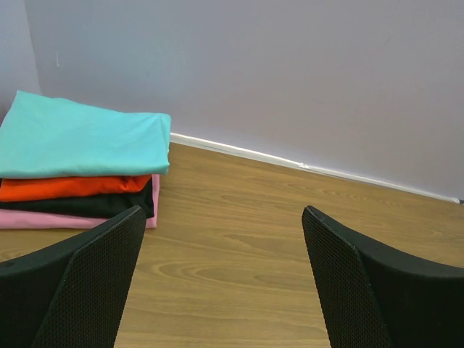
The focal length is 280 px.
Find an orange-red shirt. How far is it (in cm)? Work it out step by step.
Location: (69, 187)
Edge pixels: (75, 176), (76, 196)
Span in pixels = sqrt((76 - 75)^2 + (196 - 176)^2) = 20 px
Actual span ≈ 3.0 cm
Depth = focal length * actual span / span in pixels = 280 * 3.0 / 20 = 42.0 cm
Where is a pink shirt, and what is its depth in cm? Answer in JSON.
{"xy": [43, 220], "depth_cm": 40.3}
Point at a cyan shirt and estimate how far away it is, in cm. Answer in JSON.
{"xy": [80, 138], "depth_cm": 43.3}
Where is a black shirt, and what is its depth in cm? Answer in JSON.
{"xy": [94, 206], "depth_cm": 41.4}
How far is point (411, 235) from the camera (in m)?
0.657
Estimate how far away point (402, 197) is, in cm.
76.3
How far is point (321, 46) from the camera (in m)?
0.552
